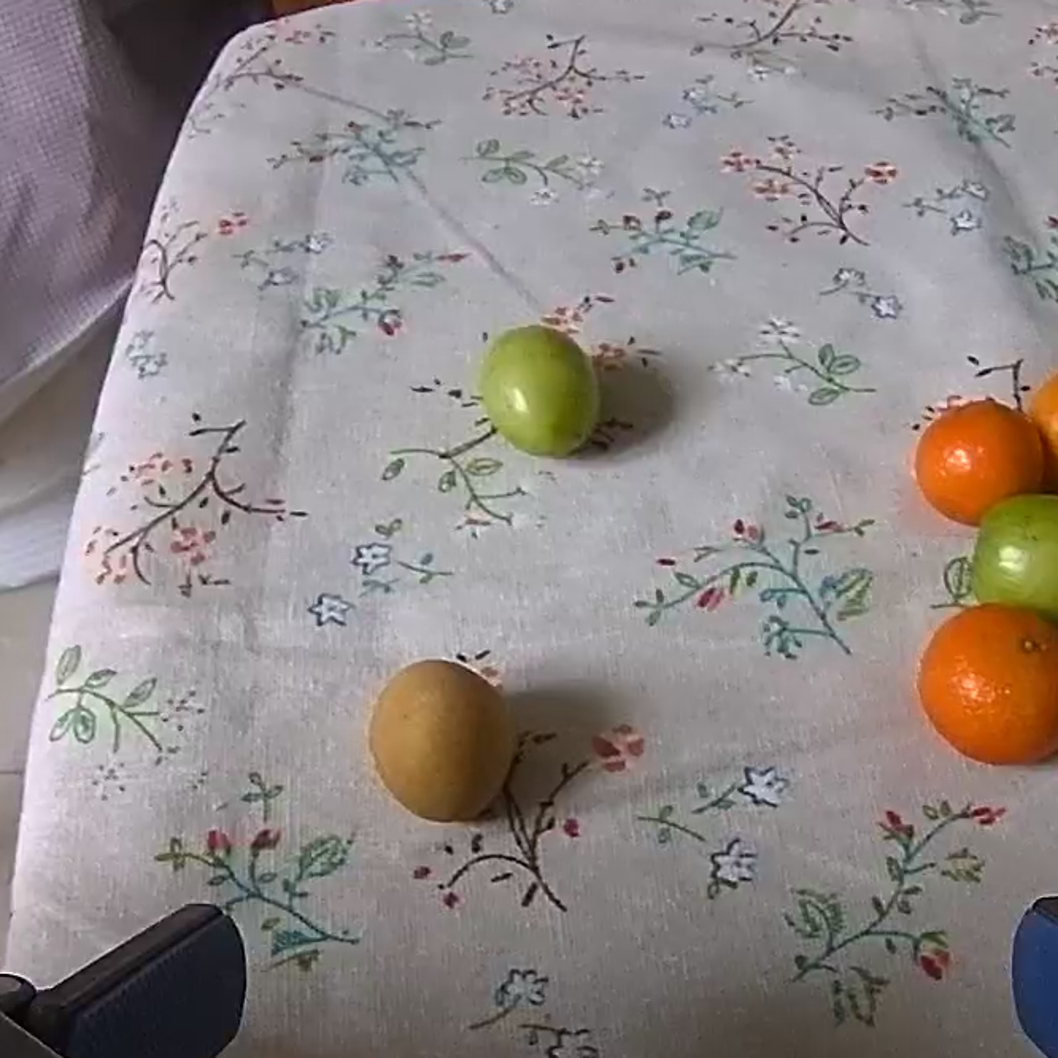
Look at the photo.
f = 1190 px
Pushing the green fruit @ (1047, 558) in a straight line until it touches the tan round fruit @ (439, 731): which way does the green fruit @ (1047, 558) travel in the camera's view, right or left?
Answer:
Left
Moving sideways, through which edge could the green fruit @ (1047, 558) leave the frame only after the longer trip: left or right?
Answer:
Left
